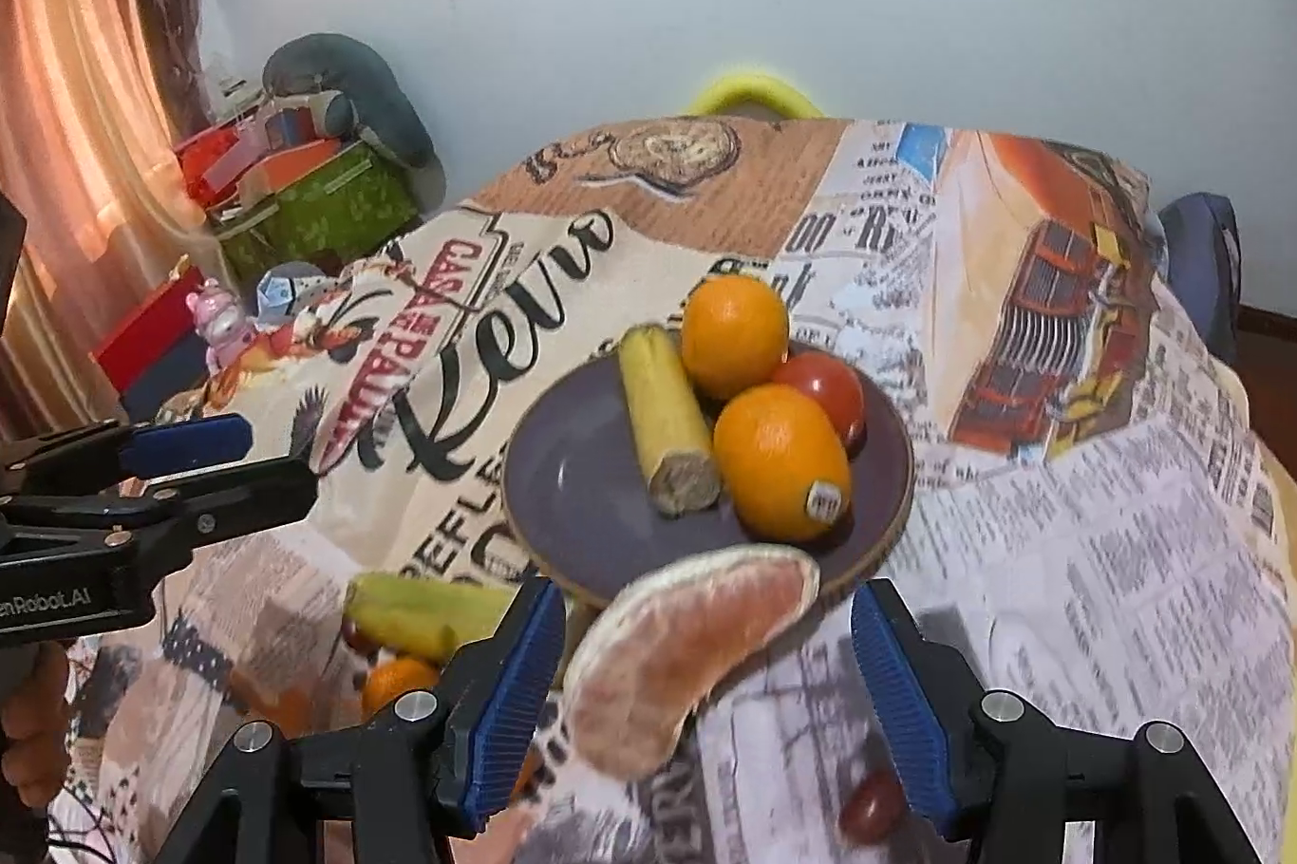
If the image were displayed upside down on a monitor, which of the large orange at pixel (777, 447) or the peeled pomelo segment would a viewer see further up the screen?
A: the large orange
B: the peeled pomelo segment
Answer:
B
If objects in the photo were listed from top to bottom, which of the peeled pomelo segment or the large orange at pixel (777, 447) would come later?
A: the large orange
B: the peeled pomelo segment
Answer:
B
